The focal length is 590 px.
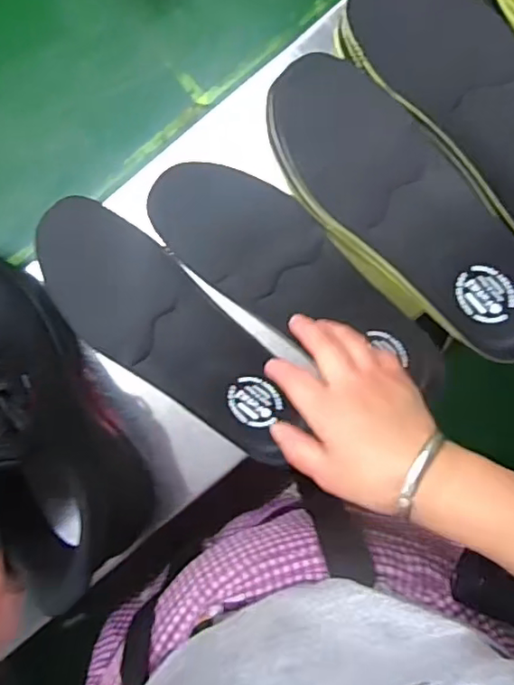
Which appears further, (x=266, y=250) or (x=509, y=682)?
(x=266, y=250)

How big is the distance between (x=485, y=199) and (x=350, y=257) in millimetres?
104

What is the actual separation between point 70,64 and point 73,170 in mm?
97

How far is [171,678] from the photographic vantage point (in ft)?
1.038

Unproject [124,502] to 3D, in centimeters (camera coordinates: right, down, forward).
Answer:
(-9.8, 11.6, 43.3)

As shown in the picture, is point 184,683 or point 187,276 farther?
point 187,276

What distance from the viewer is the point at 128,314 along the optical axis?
1.511 feet

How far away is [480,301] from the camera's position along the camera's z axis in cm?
41.8

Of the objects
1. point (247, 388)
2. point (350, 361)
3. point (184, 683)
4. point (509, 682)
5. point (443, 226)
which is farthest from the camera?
point (247, 388)

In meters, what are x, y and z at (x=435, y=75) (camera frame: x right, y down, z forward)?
(0.132, -0.200, 0.431)

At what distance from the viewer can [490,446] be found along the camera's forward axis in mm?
1437

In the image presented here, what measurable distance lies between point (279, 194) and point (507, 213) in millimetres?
168

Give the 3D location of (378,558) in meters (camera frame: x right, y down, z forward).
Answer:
(0.080, 0.143, 0.402)

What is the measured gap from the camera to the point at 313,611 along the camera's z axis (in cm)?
32.0

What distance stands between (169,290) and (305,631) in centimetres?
26.2

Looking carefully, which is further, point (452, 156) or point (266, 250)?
point (266, 250)

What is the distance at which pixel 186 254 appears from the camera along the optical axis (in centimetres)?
47.0

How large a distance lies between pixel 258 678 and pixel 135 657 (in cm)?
13.1

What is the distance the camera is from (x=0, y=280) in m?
0.436

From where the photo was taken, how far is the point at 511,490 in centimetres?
32.8

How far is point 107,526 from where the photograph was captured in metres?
0.402

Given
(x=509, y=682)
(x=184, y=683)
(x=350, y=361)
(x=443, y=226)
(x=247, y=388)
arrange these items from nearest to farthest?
1. (x=509, y=682)
2. (x=184, y=683)
3. (x=350, y=361)
4. (x=443, y=226)
5. (x=247, y=388)

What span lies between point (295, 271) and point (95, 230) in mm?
166
